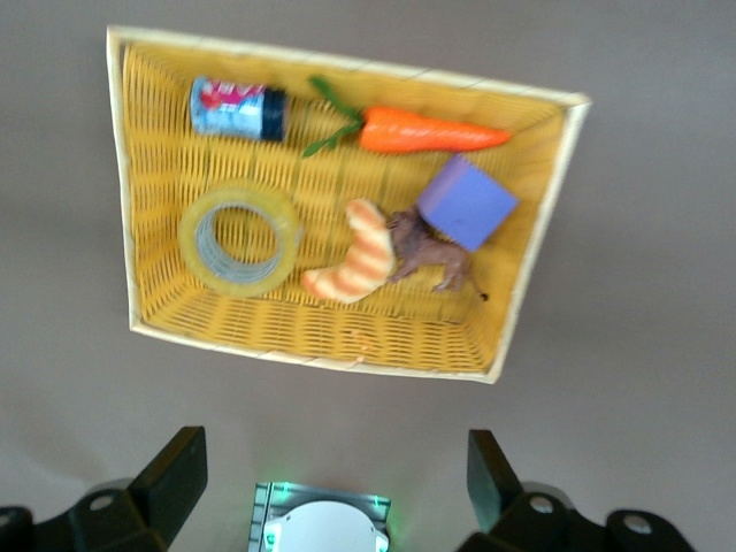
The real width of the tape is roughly 0.110 m.
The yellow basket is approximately 0.379 m in width.
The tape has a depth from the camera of 0.445 m.
